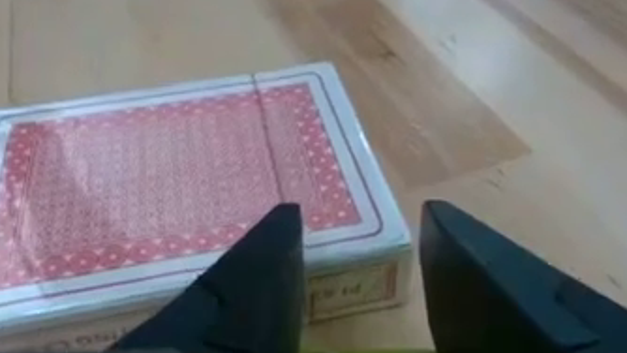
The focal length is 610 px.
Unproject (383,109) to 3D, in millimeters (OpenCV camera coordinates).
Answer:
(18, -17, 152)

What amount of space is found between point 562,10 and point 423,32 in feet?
0.15

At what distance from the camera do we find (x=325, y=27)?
7.06 inches

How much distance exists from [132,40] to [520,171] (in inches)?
4.52

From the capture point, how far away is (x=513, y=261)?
0.267ft

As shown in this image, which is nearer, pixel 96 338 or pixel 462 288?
pixel 462 288

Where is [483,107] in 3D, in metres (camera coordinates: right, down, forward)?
(0.042, -0.017, 0.151)

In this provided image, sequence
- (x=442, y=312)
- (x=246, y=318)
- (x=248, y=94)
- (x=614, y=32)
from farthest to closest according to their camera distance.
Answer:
(x=614, y=32)
(x=248, y=94)
(x=442, y=312)
(x=246, y=318)

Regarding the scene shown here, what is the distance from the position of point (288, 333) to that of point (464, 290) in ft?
0.08

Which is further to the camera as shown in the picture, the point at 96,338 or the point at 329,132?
the point at 329,132

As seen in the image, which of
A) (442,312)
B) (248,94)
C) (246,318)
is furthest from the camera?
(248,94)

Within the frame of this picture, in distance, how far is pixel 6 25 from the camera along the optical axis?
0.611ft

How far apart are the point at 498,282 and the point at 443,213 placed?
0.089 feet

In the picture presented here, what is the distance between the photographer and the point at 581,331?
0.06 metres

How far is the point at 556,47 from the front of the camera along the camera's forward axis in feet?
0.55

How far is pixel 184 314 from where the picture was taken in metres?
0.07

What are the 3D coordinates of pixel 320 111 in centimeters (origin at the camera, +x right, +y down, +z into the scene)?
(0.1, -1.5, 14.0)

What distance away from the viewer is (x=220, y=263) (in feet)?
0.27

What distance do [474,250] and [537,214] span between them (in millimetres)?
50

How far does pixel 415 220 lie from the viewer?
0.413ft

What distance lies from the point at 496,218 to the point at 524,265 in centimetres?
4.8

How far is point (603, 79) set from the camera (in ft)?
0.52
